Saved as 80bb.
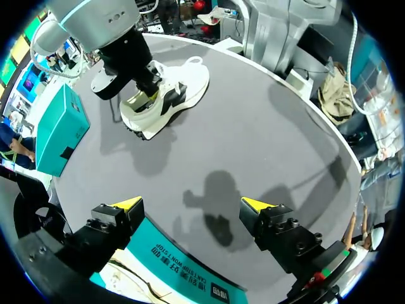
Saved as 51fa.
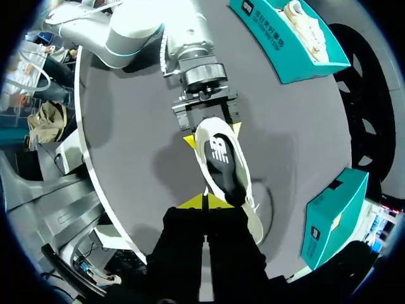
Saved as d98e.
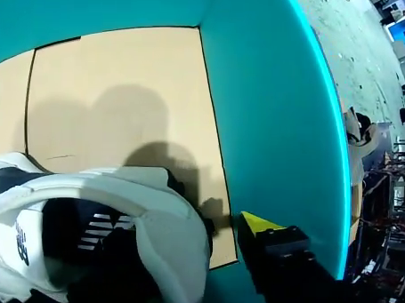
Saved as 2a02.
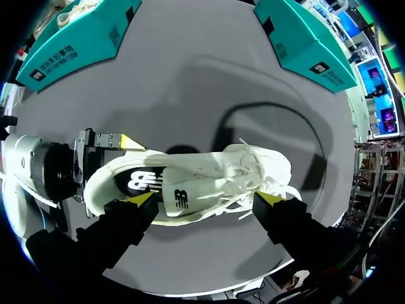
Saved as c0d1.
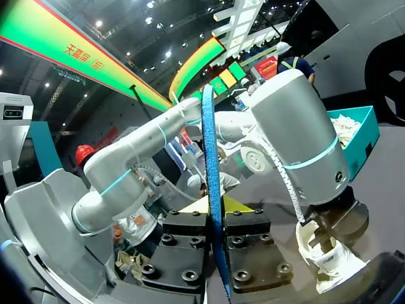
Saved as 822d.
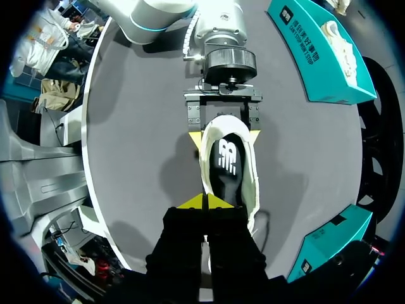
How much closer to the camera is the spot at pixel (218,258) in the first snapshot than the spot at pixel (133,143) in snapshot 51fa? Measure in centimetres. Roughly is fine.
6

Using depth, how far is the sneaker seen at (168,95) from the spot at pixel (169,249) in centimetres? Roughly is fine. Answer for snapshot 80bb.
35

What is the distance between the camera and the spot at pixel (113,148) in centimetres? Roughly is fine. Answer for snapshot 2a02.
16

